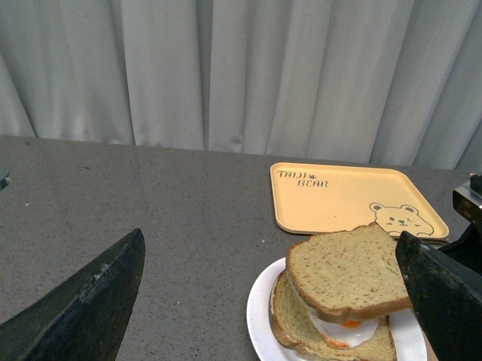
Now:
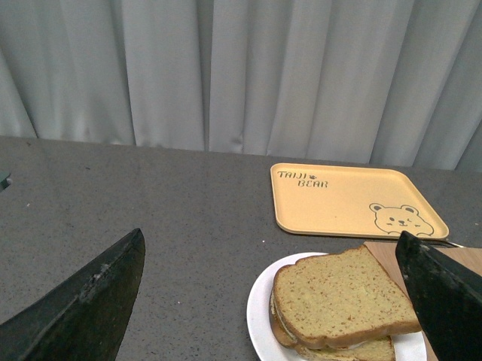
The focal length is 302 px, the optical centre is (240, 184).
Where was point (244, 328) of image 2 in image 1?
[244, 328]
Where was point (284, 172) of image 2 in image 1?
[284, 172]
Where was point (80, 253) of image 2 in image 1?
[79, 252]
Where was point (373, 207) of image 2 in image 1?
[373, 206]
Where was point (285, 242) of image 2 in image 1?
[285, 242]
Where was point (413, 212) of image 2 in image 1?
[413, 212]
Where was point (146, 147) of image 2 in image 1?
[145, 146]
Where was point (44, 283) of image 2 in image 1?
[43, 283]
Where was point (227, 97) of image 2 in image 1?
[227, 96]
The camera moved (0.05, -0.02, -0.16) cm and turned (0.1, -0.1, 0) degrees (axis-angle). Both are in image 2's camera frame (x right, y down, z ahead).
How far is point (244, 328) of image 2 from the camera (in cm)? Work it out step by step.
Same point in image 1: (244, 328)
Lens distortion: small
Corrected for the turn = (244, 328) rotated by (-0.1, 0.1, 0) degrees = (245, 329)
Shift in x = 245 - 244 = 1 px, too small to triangulate
Depth by eye: about 36.6 cm
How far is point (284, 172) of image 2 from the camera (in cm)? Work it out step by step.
Same point in image 1: (284, 172)
Lens distortion: small
Corrected for the turn = (284, 172) rotated by (-0.1, 0.1, 0) degrees = (285, 173)
Shift in x = 285 - 284 = 1 px, too small to triangulate
Depth by eye: about 68.7 cm
